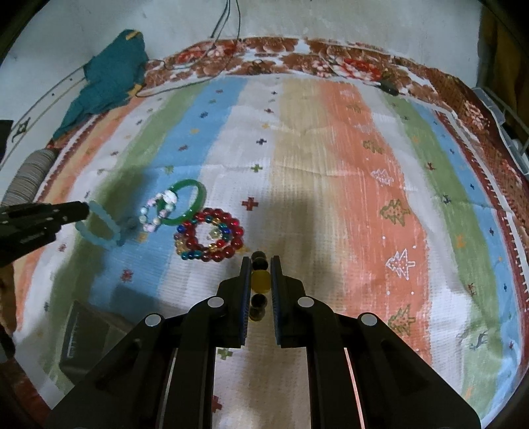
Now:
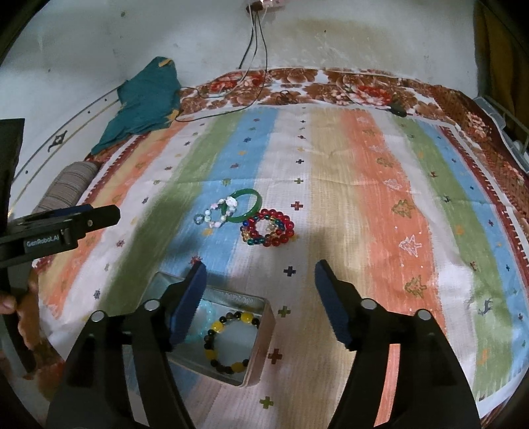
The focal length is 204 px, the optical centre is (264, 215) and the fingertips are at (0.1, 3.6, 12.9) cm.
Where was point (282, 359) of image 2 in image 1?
[223, 410]
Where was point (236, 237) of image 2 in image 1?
[172, 246]
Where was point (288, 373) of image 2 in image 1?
[229, 426]
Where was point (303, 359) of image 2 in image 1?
[248, 413]
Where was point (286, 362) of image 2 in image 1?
[227, 415]
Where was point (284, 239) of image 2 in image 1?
[229, 252]
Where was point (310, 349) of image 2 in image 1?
[256, 401]
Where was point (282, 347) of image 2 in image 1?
[221, 396]
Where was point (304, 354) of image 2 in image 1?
[249, 407]
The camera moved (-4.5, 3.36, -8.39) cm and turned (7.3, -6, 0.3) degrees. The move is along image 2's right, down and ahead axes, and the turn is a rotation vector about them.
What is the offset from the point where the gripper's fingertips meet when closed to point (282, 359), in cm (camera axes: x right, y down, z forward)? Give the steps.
Same point in image 1: (223, 410)
Lens distortion: too large to triangulate
Depth: about 18.4 cm
Right of the camera: about 2.1 cm
Down from the camera: about 16.0 cm
From the fingertips = (right, down, depth) - fingertips = (2.1, 16.0, 18.4) - (0.1, 3.6, 12.9) = (2.0, 12.4, 5.5) cm
Between the fingers? no
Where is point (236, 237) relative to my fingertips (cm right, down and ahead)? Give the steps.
Same point in image 1: (172, 246)
Lens distortion: too large to triangulate
Depth: about 31.5 cm
Right of the camera: about -4.2 cm
Down from the camera: about 3.3 cm
From the fingertips = (right, down, depth) - fingertips = (-4.2, 3.3, 31.5) - (0.1, 3.6, 12.9) = (-4.3, -0.3, 18.6) cm
Between the fingers? no
